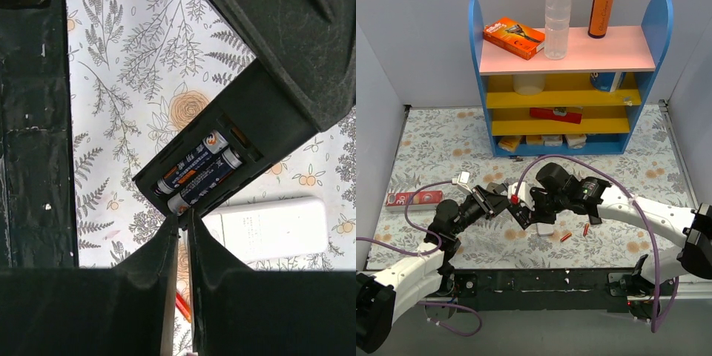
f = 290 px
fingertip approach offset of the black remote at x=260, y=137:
0.7 cm
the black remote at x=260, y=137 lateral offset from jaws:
right by 3.1 cm
